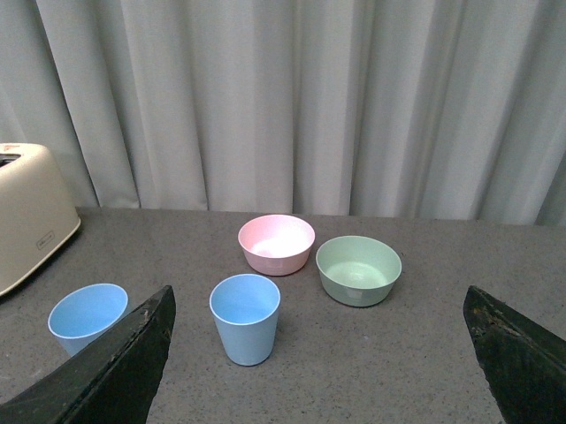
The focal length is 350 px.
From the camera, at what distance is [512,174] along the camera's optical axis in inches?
26.16

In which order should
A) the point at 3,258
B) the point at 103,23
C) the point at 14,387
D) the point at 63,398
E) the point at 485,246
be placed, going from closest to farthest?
the point at 63,398 → the point at 14,387 → the point at 3,258 → the point at 103,23 → the point at 485,246

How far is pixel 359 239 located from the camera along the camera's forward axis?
0.54m

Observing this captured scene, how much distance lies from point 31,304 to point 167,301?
518mm

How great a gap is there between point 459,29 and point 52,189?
697mm

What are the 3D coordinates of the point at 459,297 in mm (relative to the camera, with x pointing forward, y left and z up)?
(492, -247, -114)

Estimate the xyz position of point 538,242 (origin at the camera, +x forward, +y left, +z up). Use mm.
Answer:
(608, -444, -46)

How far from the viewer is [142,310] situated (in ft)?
0.28

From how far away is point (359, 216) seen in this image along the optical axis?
2.261ft

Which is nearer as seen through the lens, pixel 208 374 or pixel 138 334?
pixel 138 334

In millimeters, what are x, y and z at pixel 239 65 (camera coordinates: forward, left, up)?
(557, 70, 239)

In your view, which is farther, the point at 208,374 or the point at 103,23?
the point at 103,23

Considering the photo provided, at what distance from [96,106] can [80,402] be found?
2.073 ft

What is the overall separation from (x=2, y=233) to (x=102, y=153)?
0.22m

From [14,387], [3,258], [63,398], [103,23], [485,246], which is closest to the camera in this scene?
[63,398]

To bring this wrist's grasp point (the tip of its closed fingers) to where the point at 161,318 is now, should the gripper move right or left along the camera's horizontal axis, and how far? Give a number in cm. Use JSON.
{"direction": "left", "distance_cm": 3.9}

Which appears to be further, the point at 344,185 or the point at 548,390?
the point at 344,185

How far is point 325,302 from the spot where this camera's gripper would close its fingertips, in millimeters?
400

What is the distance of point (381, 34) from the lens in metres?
0.56

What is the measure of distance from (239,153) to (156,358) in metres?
0.58

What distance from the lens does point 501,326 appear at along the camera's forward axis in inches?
3.27

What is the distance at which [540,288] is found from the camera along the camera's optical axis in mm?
509

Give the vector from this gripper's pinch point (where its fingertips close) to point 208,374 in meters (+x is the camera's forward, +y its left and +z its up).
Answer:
(0.289, 0.092, -0.154)

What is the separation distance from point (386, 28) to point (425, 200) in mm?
338

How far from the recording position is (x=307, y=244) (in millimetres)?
559

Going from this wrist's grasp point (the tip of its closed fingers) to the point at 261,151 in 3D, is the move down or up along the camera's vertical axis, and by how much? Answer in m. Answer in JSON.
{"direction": "up", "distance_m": 0.138}

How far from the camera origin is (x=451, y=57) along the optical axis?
58.1 cm
